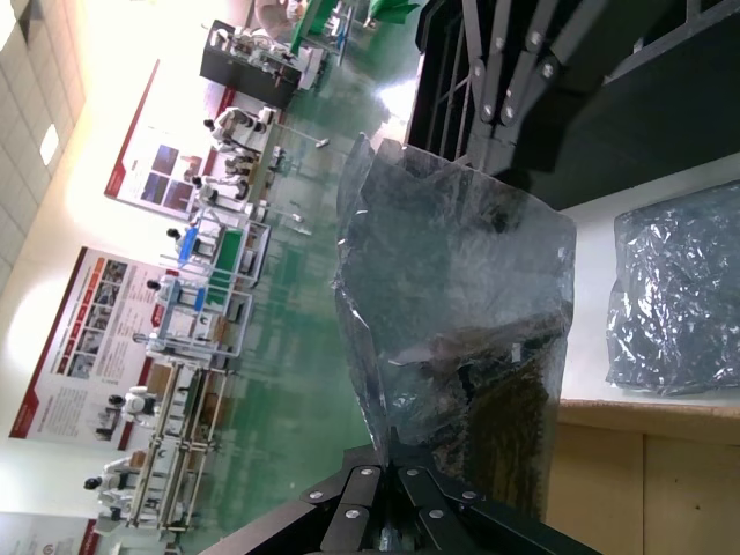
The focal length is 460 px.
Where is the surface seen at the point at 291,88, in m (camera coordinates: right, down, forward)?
(-1.115, -2.779, 6.722)

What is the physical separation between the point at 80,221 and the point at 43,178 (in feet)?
2.276

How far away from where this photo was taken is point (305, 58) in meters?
5.765

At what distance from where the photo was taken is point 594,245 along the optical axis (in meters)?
0.486

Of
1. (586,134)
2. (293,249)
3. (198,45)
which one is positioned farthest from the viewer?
(198,45)

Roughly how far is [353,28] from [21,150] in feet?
13.992

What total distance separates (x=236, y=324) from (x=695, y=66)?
248.36 inches

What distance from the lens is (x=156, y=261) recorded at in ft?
21.620

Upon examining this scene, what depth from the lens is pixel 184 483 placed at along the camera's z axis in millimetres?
5727

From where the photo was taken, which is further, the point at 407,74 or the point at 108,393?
the point at 108,393

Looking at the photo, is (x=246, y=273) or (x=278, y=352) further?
(x=246, y=273)

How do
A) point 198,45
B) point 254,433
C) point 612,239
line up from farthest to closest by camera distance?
point 198,45 > point 254,433 > point 612,239

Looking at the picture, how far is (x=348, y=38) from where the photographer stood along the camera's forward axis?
5486 millimetres

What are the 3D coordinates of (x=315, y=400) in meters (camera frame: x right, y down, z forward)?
(-0.379, 0.915, 3.317)

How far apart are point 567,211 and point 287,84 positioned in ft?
22.579

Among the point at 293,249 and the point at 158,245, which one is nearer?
the point at 293,249

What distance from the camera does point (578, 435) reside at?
43.6cm

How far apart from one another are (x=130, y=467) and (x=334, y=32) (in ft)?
19.681

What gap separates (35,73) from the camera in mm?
5267

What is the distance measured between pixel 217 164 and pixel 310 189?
252.9cm

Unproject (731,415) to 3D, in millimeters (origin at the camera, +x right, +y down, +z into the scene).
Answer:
(189, 73, 233)

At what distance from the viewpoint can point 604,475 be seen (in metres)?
0.403

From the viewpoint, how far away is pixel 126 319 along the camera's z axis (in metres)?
6.332
